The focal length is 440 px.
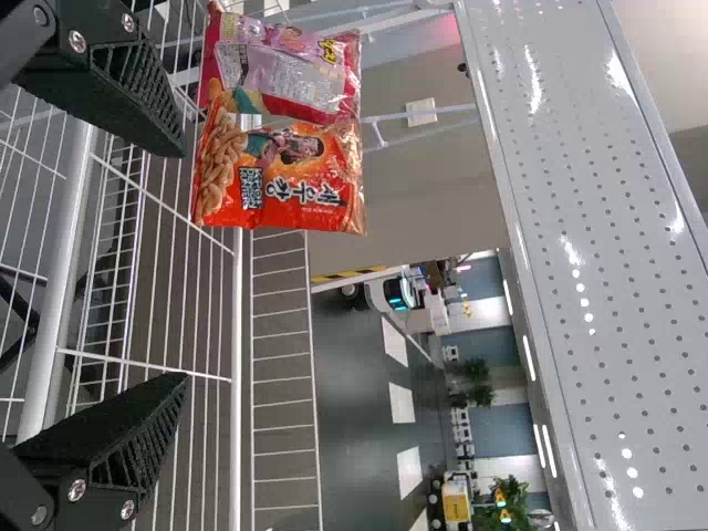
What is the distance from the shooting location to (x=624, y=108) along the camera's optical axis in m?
0.513

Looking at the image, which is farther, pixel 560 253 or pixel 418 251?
pixel 418 251

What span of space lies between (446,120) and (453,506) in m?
7.205

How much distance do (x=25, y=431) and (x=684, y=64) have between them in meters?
2.031

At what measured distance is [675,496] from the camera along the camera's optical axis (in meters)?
0.373

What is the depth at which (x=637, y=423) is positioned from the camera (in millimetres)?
400

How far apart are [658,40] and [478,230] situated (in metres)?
0.976

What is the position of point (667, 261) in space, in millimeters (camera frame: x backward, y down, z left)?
(-443, -1, -317)

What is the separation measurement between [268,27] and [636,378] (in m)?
0.617

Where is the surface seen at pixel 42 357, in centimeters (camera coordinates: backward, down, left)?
(-29.2, 6.4, 21.4)

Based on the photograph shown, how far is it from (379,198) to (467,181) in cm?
34.7

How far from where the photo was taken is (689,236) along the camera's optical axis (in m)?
0.447

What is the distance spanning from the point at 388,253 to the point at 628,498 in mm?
1852

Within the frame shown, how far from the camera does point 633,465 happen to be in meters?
0.389

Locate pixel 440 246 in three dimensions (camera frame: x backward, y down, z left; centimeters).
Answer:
(-217.1, -8.4, -40.7)

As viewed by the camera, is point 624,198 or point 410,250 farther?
point 410,250

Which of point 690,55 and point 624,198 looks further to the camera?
point 690,55

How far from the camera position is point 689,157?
163.1 cm

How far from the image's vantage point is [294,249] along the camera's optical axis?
56.7 cm

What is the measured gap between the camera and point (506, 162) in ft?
1.719

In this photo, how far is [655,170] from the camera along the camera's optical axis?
1.573 feet

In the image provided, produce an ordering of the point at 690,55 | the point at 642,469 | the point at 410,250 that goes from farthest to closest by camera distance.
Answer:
1. the point at 410,250
2. the point at 690,55
3. the point at 642,469

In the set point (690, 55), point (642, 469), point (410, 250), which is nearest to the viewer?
point (642, 469)
